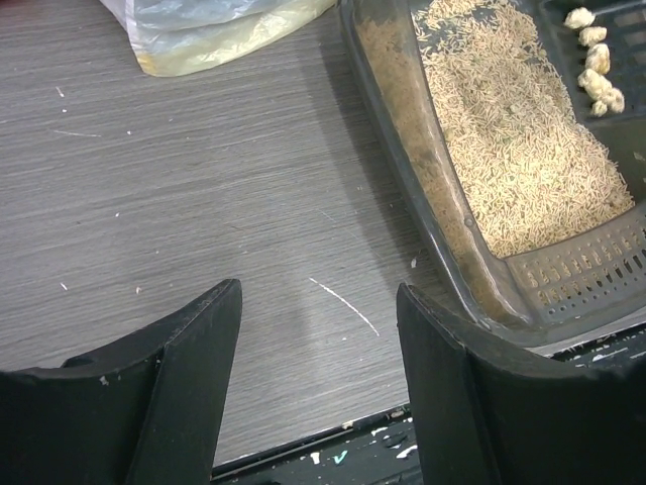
> Quick one: depth of pixel <167, 251>?
About 325 millimetres.
> Out of pixel <382, 113> and pixel <573, 87>, which one is the farther away?
Pixel <573, 87>.
> i need the depth for pixel <114, 229>
About 321 millimetres.
